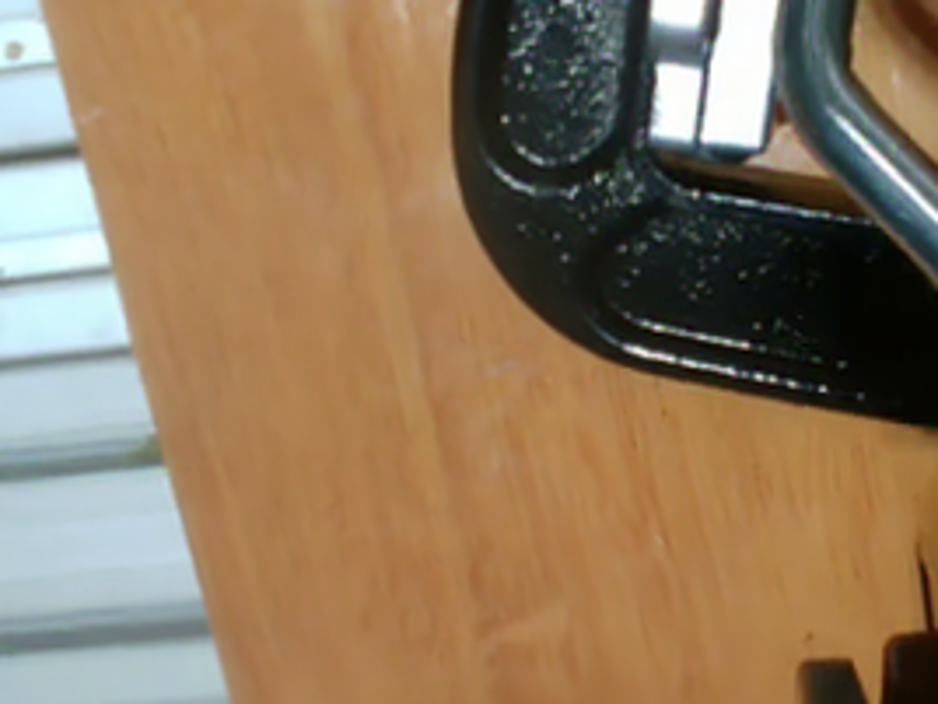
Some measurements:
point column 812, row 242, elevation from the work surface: 0.7 inches
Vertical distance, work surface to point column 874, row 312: 0.6 inches
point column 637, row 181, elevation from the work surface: 0.7 inches
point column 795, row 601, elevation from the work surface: 0.0 inches
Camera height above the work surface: 12.6 inches
